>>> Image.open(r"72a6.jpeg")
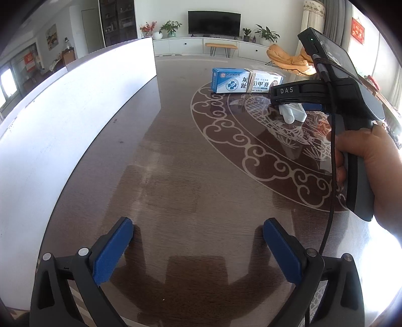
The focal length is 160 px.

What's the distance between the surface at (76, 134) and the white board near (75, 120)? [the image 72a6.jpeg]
1.7 cm
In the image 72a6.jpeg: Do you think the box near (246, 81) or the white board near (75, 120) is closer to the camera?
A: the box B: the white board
B: the white board
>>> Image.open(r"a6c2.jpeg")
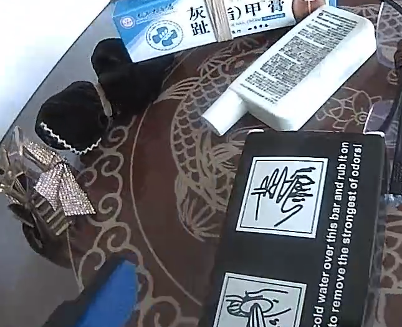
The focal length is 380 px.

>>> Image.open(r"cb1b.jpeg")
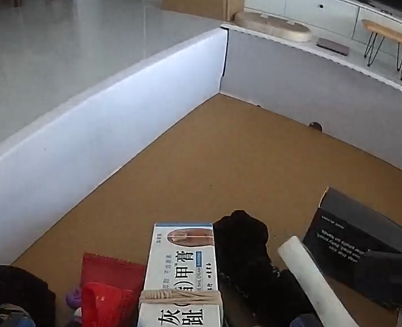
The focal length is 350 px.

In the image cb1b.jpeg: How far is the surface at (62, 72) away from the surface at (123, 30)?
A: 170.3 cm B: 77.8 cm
B: 77.8 cm
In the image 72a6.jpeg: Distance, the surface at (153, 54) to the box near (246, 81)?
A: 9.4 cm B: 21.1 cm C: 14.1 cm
B: 21.1 cm
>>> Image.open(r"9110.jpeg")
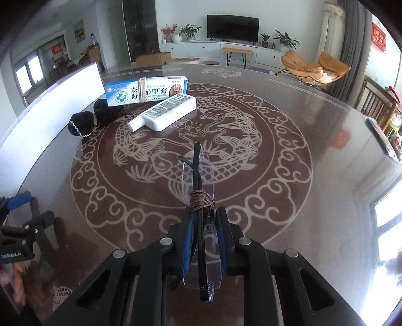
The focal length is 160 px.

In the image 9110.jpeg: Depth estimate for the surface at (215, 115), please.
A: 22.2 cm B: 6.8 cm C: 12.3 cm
A: 22.2 cm
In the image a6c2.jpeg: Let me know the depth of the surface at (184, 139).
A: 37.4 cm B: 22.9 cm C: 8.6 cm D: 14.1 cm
B: 22.9 cm
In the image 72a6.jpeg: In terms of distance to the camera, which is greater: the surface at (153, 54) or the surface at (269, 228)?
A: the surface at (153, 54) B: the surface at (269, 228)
A: the surface at (153, 54)
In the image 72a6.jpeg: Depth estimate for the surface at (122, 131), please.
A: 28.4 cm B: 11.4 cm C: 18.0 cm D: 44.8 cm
C: 18.0 cm
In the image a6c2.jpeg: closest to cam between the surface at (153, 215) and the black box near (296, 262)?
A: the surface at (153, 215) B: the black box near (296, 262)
B: the black box near (296, 262)
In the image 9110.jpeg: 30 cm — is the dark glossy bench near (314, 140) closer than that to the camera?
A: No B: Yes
B: Yes
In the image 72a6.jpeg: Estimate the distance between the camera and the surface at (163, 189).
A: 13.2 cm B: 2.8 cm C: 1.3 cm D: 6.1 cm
A: 13.2 cm
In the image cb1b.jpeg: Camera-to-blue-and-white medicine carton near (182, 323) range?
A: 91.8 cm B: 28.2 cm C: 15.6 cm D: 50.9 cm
C: 15.6 cm
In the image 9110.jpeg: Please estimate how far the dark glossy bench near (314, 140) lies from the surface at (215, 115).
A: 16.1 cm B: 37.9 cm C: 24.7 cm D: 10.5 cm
A: 16.1 cm
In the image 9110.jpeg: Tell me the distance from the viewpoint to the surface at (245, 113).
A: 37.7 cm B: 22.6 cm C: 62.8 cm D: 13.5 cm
B: 22.6 cm
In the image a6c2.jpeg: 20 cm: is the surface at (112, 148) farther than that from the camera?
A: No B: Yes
B: Yes
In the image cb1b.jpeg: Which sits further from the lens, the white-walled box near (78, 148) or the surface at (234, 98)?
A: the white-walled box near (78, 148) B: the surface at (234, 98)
B: the surface at (234, 98)
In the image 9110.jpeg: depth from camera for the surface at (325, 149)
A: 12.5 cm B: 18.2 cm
B: 18.2 cm
